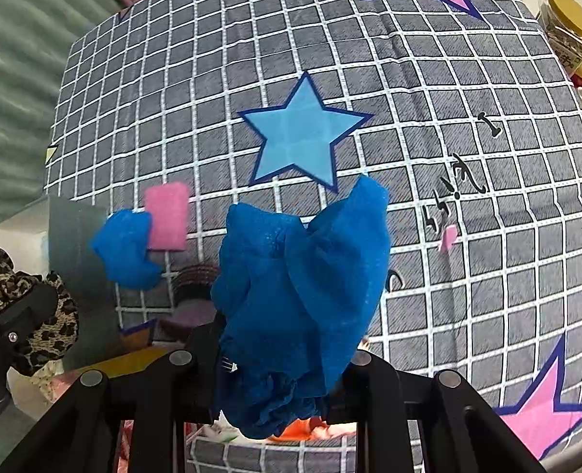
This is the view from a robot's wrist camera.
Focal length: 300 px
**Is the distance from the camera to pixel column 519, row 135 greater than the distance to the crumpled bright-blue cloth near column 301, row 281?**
Yes

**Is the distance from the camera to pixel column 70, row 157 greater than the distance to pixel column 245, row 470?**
Yes

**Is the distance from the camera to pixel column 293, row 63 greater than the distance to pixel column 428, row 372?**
Yes

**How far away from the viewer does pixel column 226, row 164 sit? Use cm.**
29.5

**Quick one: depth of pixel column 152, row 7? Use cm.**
33.8

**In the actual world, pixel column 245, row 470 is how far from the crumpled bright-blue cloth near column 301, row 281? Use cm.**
30.4

